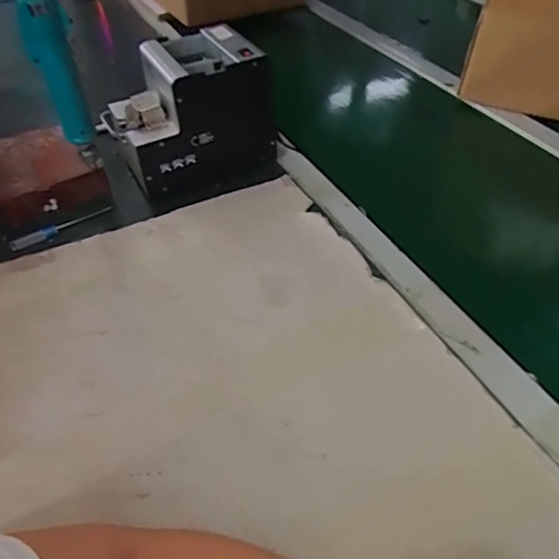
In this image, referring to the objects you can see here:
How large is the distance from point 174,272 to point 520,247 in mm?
617

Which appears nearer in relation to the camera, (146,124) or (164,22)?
(146,124)

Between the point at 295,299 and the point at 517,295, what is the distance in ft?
1.808

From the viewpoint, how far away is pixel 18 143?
0.680m

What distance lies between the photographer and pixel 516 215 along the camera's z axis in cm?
87.3

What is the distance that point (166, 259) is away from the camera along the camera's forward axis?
57.4 cm

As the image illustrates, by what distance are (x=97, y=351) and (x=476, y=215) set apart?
673 mm

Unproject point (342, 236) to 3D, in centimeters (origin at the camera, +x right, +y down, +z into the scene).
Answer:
(7.1, -4.8, 59.5)

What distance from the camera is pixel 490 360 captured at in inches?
18.77

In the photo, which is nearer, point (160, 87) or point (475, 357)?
point (475, 357)

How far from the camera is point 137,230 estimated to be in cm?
61.7

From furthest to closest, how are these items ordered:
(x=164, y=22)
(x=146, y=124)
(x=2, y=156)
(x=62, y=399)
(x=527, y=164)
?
(x=164, y=22) > (x=527, y=164) > (x=2, y=156) > (x=146, y=124) > (x=62, y=399)

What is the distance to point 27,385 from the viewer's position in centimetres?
47.2

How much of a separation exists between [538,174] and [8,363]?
78.3cm

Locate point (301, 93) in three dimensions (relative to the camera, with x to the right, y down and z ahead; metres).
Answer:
(0.053, -0.454, 1.286)

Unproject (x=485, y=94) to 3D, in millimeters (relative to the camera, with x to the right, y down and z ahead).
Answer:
(307, -276, 789)

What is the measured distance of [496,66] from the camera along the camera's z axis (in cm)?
75.5

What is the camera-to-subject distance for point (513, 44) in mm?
722

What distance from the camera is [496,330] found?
37.16 inches

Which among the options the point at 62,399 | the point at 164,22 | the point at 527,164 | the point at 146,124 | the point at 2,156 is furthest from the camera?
the point at 164,22

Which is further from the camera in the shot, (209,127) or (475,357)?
(209,127)

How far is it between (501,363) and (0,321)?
483 mm

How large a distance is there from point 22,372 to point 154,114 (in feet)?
1.061
